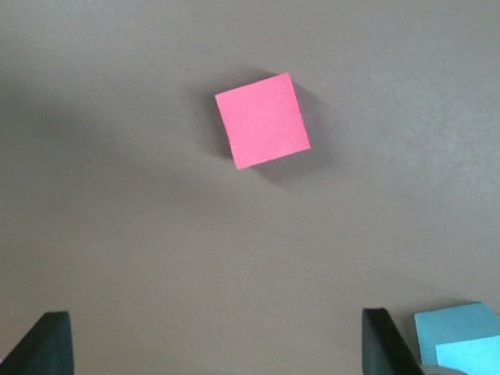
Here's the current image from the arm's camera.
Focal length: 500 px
Q1. If one person said the blue block at [467, 338] is left of the pink cube at [260, 111] and another said the pink cube at [260, 111] is left of the blue block at [467, 338], which claim would be wrong, the second claim or the first claim?
A1. The first claim.

Q2. Compared with the pink cube at [260, 111], does the blue block at [467, 338] have more room between it and the photo's bottom edge?
A2. No.

Q3. If the robot kept only the left half of the image, would the blue block at [467, 338] still be visible?
A3. No.

